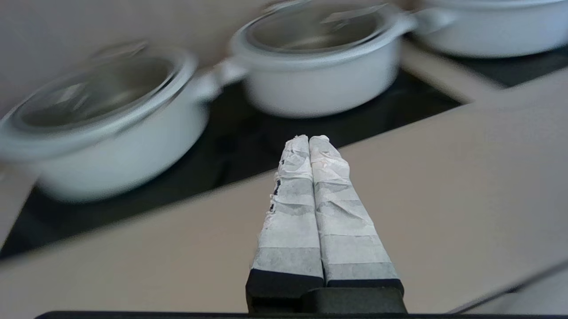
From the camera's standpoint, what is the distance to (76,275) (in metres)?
0.371

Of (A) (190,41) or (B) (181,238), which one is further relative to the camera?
(A) (190,41)

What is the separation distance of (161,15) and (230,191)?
50.2cm

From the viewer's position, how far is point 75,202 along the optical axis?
0.473 m

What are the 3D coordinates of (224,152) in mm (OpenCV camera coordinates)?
(-106, -20, 515)

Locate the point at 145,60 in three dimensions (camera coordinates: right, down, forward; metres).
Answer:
(-0.275, -0.205, 0.571)

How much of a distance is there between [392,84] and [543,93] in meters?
0.254

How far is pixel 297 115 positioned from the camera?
0.557 meters

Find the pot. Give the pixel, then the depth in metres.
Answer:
(320, 84), 0.508 metres

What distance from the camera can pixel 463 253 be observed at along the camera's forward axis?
32.2cm

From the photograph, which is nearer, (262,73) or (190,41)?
(262,73)

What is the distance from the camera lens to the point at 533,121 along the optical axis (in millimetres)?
465

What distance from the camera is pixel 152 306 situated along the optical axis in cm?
32.5

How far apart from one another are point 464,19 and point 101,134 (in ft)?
2.309

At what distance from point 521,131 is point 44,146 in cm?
71.2

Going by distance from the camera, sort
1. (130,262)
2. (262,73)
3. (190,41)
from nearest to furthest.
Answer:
(130,262) → (262,73) → (190,41)

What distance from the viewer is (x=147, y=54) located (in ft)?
1.878

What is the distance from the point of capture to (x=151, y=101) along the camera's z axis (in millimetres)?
438
